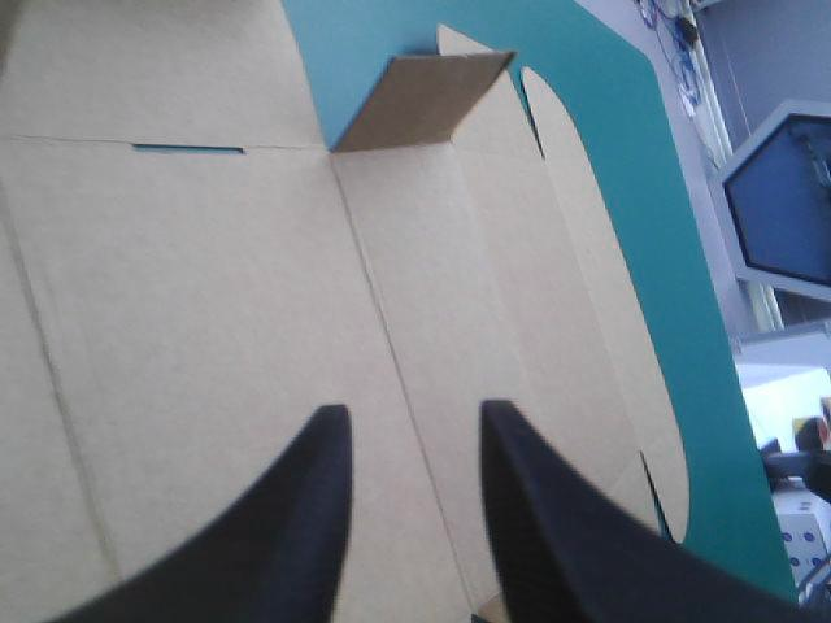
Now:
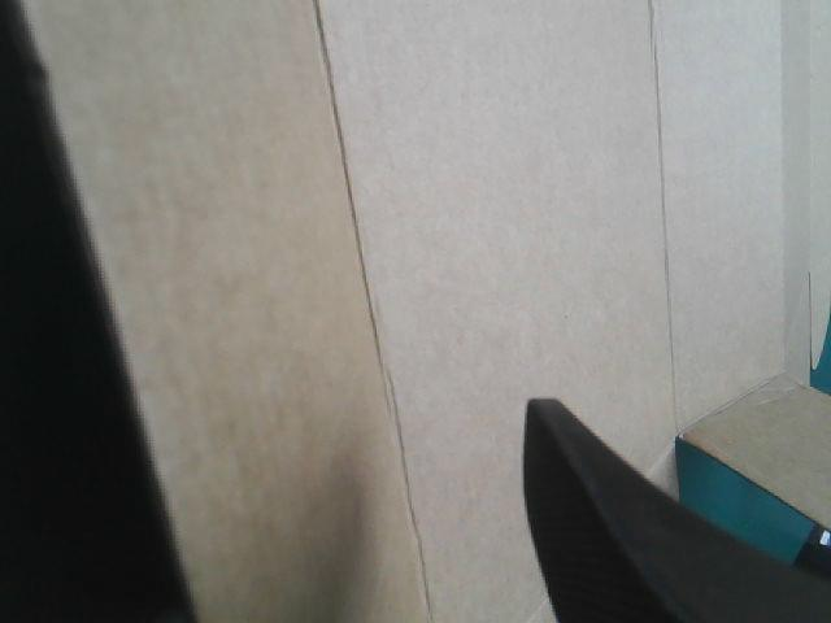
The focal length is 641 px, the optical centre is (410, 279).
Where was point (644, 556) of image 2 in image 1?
on the gripper
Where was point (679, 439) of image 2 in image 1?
[474, 616]
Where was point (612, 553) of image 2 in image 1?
on the gripper
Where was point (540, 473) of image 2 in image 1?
on the gripper
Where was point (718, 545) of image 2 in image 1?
on the gripper
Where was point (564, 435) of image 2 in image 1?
on the gripper
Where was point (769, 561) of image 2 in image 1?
on the gripper
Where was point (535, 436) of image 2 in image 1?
on the gripper
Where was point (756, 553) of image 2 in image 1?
on the gripper
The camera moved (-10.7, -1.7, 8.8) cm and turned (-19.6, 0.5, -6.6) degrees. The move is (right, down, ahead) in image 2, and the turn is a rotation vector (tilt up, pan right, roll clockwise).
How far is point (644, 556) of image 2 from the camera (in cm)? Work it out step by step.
Match in image 1: it moves with the camera, so can't triangulate
Depth ≈ 6.9 cm
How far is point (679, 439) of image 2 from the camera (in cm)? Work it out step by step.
Match in image 1: (474, 616)
Lens distortion: small
Corrected for the turn = (474, 616) rotated by (19.6, -0.5, 6.6) degrees = (439, 375)
Shift in x = 439 − 679 = -240 px
Pixels from centre = 439 − 410 = 29 px
Depth = (focal length × move right − pixels from centre × move ahead) / shift = (641 × (-10.7) − 29 × 8.8) / (-240) = (-6858.7 − 255.2) / (-240) = -7113.9 / (-240) = 29.6 cm
